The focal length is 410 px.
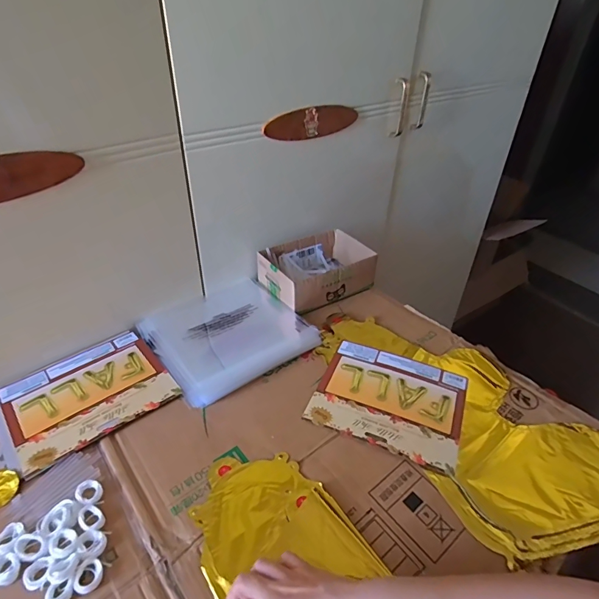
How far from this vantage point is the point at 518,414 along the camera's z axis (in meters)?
0.57

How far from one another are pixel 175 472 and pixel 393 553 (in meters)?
0.25

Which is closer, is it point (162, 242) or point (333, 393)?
point (333, 393)

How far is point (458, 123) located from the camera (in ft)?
3.51

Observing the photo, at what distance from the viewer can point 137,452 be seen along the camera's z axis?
0.49m

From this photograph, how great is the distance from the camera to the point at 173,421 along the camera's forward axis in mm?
527

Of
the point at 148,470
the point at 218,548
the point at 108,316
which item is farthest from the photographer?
the point at 108,316

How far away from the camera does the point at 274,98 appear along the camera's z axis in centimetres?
94.1

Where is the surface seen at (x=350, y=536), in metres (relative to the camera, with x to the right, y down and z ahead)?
(0.053, 0.245, 0.424)

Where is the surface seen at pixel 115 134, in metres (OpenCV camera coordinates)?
(-0.312, -0.281, 0.699)

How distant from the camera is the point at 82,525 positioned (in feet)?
1.37

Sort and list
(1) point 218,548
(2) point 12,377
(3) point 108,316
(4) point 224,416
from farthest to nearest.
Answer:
1. (3) point 108,316
2. (2) point 12,377
3. (4) point 224,416
4. (1) point 218,548

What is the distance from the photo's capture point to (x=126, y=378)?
579 mm

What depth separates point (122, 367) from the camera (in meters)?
0.59

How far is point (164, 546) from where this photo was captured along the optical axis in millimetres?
411

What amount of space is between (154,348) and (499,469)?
0.49 metres

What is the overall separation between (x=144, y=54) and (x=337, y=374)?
1.918ft

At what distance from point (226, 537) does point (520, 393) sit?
1.458 ft

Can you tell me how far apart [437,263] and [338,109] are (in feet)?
2.65

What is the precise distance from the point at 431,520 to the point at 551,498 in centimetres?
15.2

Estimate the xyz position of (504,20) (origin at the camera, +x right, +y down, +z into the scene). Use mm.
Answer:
(454, -617, 908)

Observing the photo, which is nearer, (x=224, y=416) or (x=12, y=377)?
(x=224, y=416)

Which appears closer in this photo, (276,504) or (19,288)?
(276,504)
